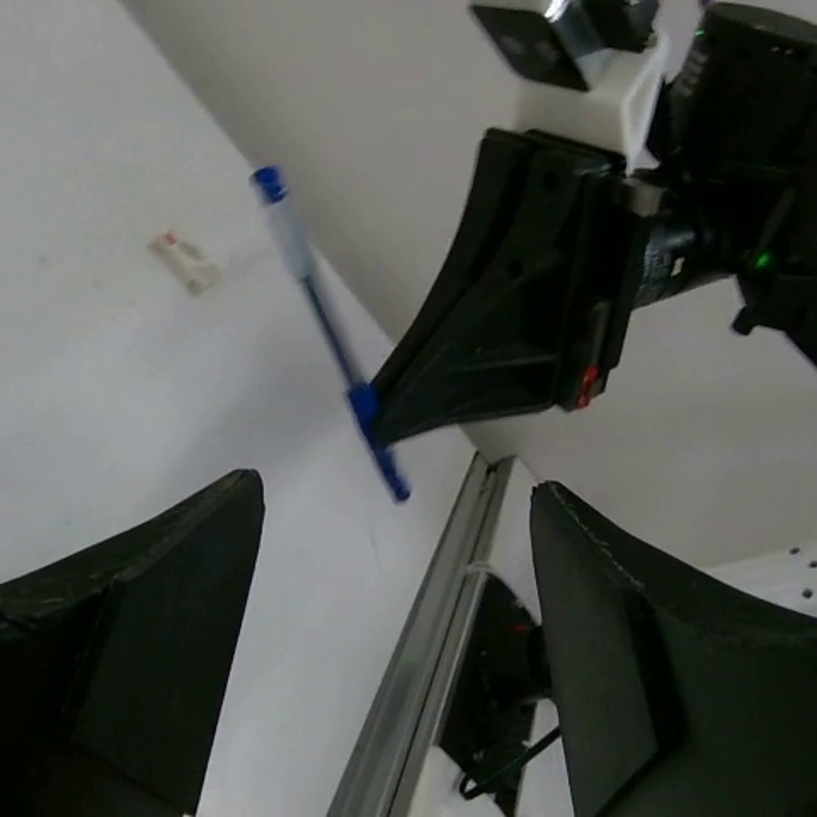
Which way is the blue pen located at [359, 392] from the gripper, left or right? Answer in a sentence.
The answer is left.
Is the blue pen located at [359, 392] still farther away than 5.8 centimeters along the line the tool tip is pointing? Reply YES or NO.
YES
